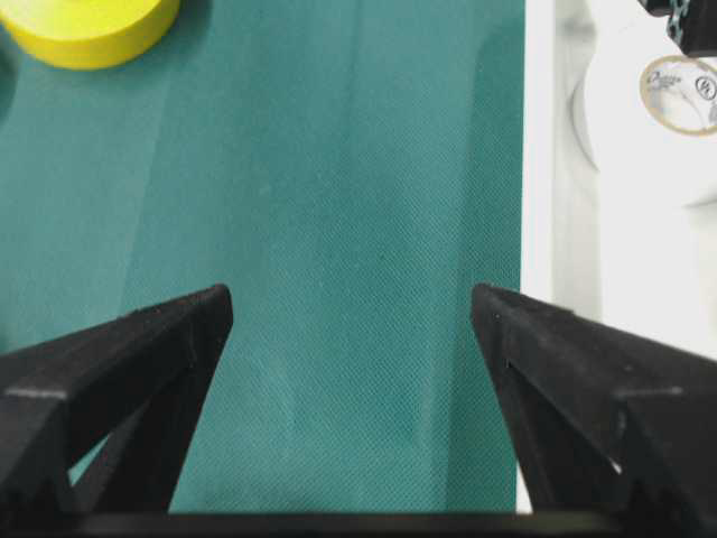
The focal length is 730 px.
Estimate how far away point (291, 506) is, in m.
0.242
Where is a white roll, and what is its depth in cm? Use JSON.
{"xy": [645, 100], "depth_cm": 27.6}
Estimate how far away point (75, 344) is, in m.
0.109
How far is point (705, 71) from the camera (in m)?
0.283
